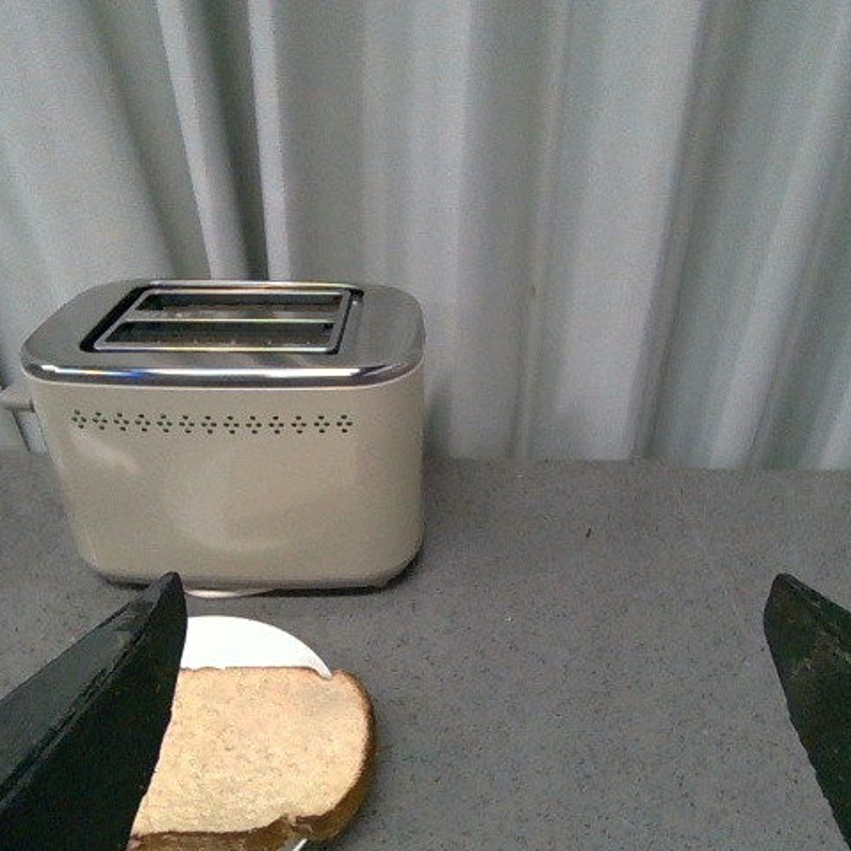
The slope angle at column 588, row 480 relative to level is 0 deg.
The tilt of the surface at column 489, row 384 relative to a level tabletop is 90 deg.
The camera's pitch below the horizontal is 30 deg.
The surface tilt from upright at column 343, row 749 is 79 deg.
